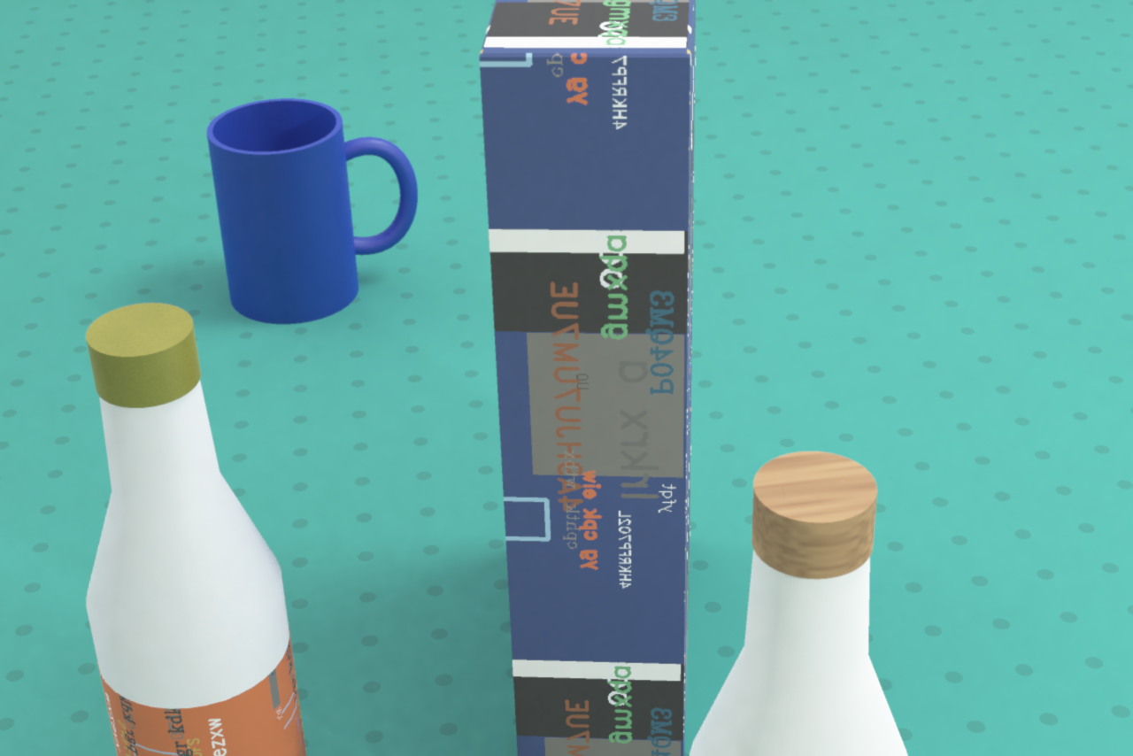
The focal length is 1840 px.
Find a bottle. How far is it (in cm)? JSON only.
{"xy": [181, 563], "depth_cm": 54.2}
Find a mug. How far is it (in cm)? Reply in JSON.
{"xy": [295, 208], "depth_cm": 94.8}
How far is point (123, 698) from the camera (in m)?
0.56
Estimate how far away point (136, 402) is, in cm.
51.8
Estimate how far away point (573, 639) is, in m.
0.61
